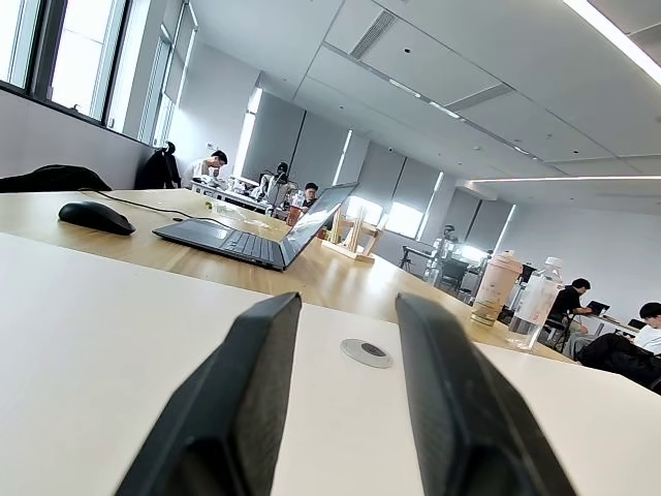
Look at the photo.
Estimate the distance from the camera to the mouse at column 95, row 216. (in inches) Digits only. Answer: 18.7
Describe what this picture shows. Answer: A gripper's two dark fingers reach over a table in a bright office, with an open laptop, some bottles and people working farther back.
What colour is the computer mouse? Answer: Black
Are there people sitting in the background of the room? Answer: Yes, several people are seated in the background.
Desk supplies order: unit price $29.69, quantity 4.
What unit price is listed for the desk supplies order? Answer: $29.69
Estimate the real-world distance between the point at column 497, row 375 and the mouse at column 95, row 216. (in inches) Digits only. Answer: 23.0
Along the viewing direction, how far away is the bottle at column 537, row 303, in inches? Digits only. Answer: 26.1
